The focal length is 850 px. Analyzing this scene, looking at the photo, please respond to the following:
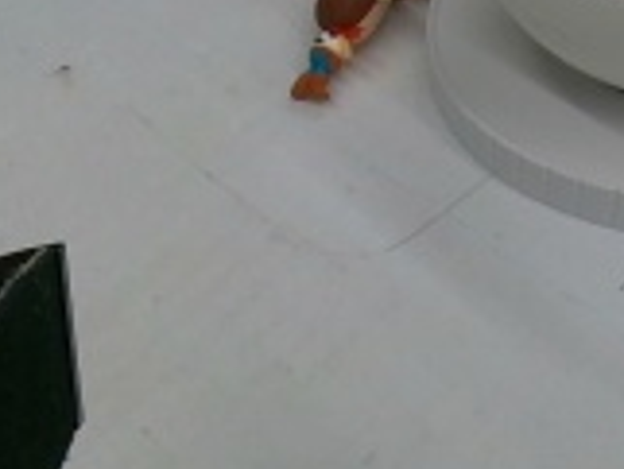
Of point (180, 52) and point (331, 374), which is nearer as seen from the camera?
point (331, 374)

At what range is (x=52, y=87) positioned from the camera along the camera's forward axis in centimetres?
33.0

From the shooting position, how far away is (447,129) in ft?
0.915

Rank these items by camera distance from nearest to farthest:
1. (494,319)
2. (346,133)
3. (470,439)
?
(470,439) → (494,319) → (346,133)

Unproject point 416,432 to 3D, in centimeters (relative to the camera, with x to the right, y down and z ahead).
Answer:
(2.6, 5.0, 21.1)

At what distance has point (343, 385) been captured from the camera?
0.731ft

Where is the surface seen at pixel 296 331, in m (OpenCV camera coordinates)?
(-0.004, 0.027, 0.237)

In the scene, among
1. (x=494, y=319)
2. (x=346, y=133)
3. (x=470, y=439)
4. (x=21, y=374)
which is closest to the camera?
(x=21, y=374)

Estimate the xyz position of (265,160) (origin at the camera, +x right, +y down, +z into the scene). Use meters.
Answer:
(-0.016, -0.025, 0.283)

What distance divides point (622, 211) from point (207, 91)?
0.153m

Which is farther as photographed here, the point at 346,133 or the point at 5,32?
the point at 5,32

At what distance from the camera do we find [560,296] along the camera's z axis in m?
0.231

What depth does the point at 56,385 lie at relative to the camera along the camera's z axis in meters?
0.094

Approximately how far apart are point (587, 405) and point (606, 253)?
0.160ft

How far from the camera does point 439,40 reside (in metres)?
0.289

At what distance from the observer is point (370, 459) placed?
0.683 feet

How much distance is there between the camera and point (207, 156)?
0.289 meters

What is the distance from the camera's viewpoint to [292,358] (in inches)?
9.10

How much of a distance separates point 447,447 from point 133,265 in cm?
11.3

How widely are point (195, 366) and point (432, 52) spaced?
13.1cm

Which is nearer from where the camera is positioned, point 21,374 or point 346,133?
point 21,374

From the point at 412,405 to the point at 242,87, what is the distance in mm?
145

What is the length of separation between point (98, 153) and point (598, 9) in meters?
0.173
